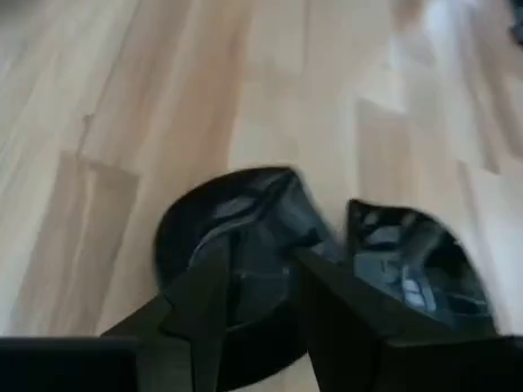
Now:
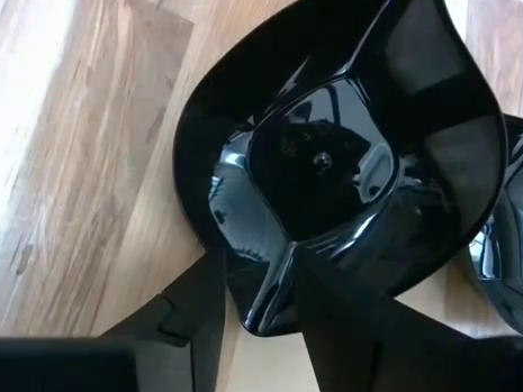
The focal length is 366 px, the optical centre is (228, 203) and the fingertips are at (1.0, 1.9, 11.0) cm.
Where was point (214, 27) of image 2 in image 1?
[155, 176]
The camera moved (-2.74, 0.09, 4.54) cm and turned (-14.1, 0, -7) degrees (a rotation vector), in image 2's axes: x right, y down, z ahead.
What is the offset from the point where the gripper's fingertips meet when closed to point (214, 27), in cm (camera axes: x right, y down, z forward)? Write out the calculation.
In image 1: (155, 176)
Lens distortion: small
Corrected for the turn = (155, 176) rotated by (14.1, 0, 7) degrees = (161, 73)
Shift in x = 161 - 214 = -53 px
Pixels from centre = 161 - 228 = -67 px
Depth = (focal length * move right - pixels from centre * move ahead) / shift = (366 * (-2.74) - (-67) * 4.54) / (-53) = (-1002.84 - (-304.18)) / (-53) = -698.66 / (-53) = 13.2 cm
Right of the camera = (x - centre x) * depth / focal length = (214 - 228) * 13.2 / 366 = -0.5 cm
Down from the camera = (y - centre y) * depth / focal length = (27 - 203) * 13.2 / 366 = -6.3 cm
From the fingertips = (right, down, depth) - fingertips = (-0.5, -6.3, 13.2) - (1.0, 1.9, 11.0) = (-1.5, -8.2, 2.2) cm
Between the fingers? no
